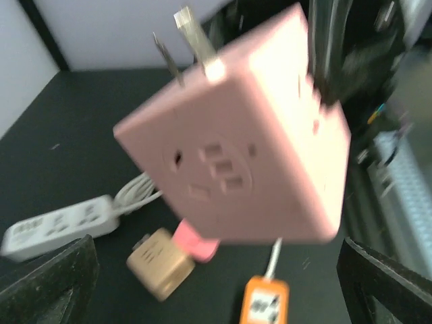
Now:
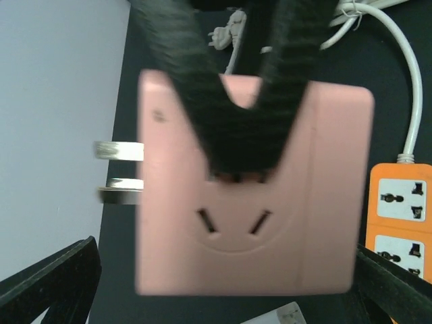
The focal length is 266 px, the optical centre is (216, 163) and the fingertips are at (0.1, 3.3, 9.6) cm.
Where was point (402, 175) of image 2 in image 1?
[269, 286]
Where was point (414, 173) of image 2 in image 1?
[276, 286]
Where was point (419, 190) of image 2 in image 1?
[277, 300]
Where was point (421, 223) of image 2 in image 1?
out of view
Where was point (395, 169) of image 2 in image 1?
[265, 281]
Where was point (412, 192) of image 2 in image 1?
[273, 300]
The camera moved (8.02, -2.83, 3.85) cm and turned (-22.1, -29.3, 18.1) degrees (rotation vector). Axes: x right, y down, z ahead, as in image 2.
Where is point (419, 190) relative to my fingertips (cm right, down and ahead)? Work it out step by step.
Match in image 1: (277, 300)
Lens distortion: small
With the camera's turn undone = (277, 300) rotated by (22.1, 29.3, -18.1) degrees = (473, 156)
Parallax in x = 473 − 419 = 54 px
Pixels from centre = 473 − 216 = 257 px
Depth = (focal length × move right − pixels from centre × move ahead) ÷ parallax = (266 × 8.02 − 257 × 3.85) ÷ 54 = (2133.32 − 989.45) ÷ 54 = 1143.87 ÷ 54 = 21.2 cm
Right of the camera ≈ 16.5 cm
Down from the camera ≈ 2.2 cm
From the fingertips = (right, down, depth) − fingertips = (16.5, 2.2, 21.2) − (0.1, 3.3, 9.6) = (16.4, -1.1, 11.6) cm
If I closed now, would that point be between the fingertips? no
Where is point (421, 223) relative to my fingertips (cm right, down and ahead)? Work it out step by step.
Match in image 1: out of view, so can't triangulate
Depth ≈ 21.0 cm
Right of the camera ≈ 16.4 cm
Down from the camera ≈ 4.8 cm
From the fingertips = (right, down, depth) − fingertips = (16.4, 4.8, 21.0) − (0.1, 3.3, 9.6) = (16.3, 1.5, 11.4) cm
If I closed now, would that point be between the fingertips? no
